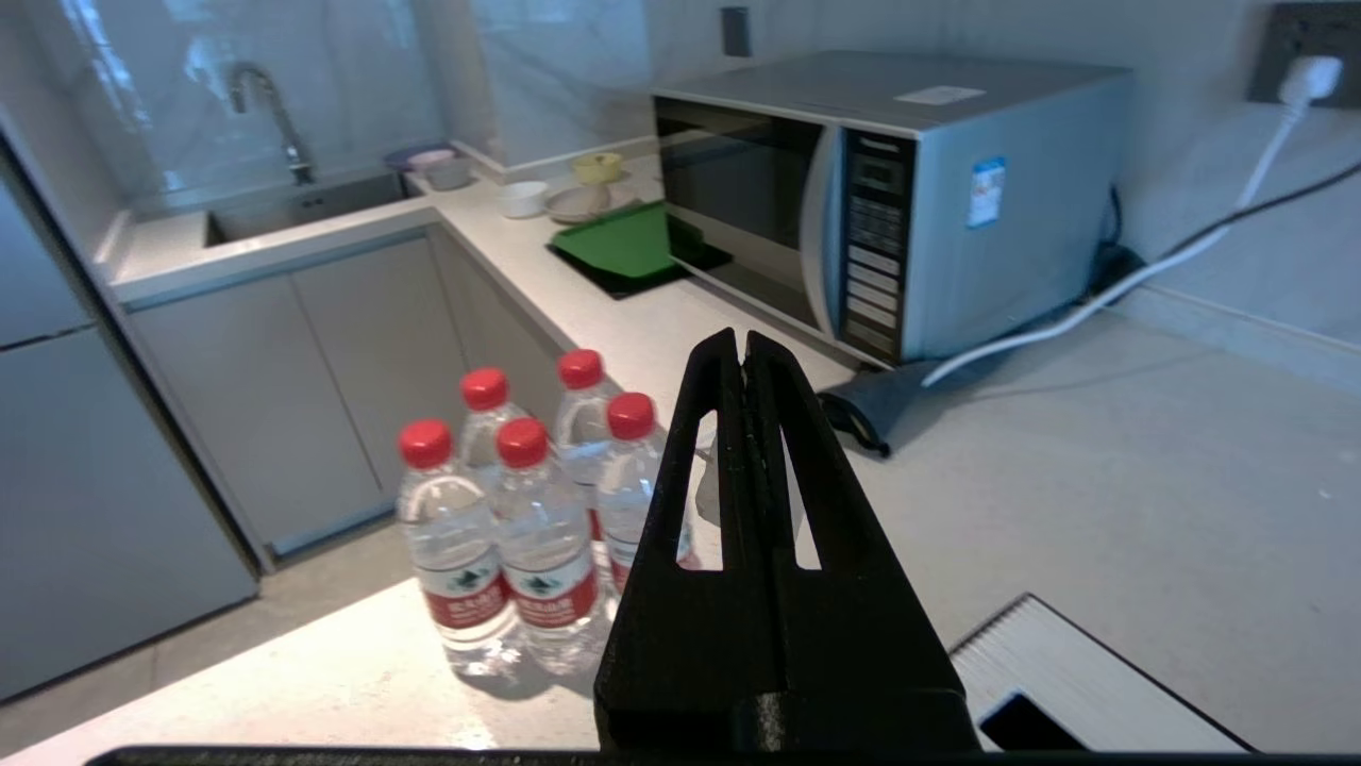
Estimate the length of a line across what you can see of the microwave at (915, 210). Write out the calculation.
Real size ≈ 52.8 cm
Edge pixels: (665, 195), (1103, 223)
Apparent size = √((1103 − 665)² + (223 − 195)²) = 439 px
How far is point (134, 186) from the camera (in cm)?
152.3
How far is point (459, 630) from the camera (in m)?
0.471
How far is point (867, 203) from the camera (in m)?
0.662
